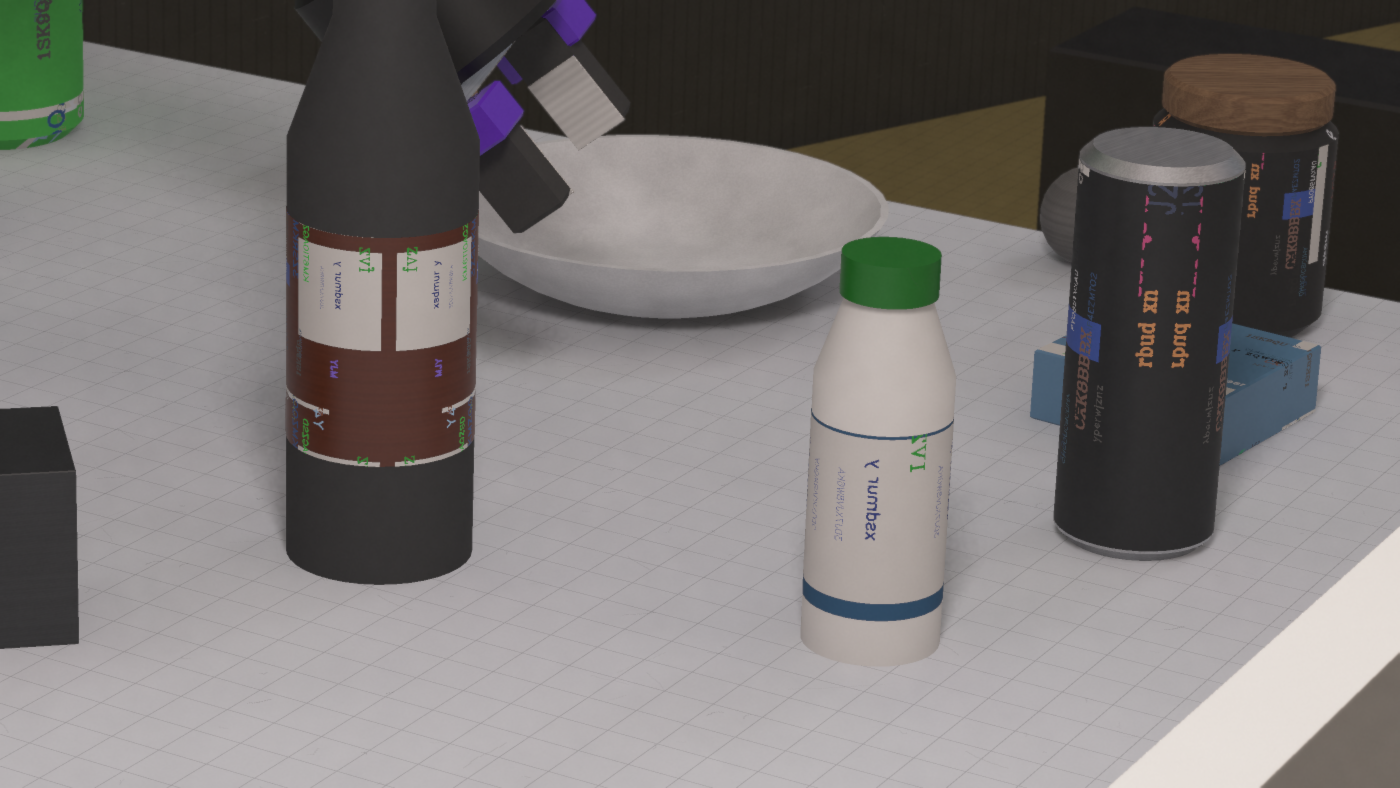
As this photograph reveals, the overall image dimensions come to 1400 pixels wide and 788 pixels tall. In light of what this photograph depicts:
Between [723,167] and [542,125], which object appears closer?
[723,167]

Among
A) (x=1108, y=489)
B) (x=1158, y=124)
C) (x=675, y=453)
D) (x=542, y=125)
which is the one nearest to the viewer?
(x=1108, y=489)

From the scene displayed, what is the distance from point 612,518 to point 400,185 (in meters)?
0.16

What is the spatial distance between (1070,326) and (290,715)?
11.61 inches

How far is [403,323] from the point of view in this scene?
4.059 ft

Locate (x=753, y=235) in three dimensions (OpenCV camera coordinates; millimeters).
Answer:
(21, -63, 1593)

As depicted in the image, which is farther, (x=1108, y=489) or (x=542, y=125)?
(x=542, y=125)

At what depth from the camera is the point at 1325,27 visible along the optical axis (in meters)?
5.58

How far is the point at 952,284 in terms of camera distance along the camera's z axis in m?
1.57

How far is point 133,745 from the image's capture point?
1.15 m

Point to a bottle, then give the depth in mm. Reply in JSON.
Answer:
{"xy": [879, 462], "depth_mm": 1198}

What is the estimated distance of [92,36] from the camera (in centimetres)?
426.1

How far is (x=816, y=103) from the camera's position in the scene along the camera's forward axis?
196.12 inches

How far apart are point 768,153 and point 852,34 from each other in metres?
3.40

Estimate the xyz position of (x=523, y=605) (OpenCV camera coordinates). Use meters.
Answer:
(-0.055, 0.066, 1.255)

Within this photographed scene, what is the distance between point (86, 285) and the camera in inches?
60.22

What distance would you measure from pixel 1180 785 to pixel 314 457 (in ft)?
2.17

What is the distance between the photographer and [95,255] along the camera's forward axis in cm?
156.4
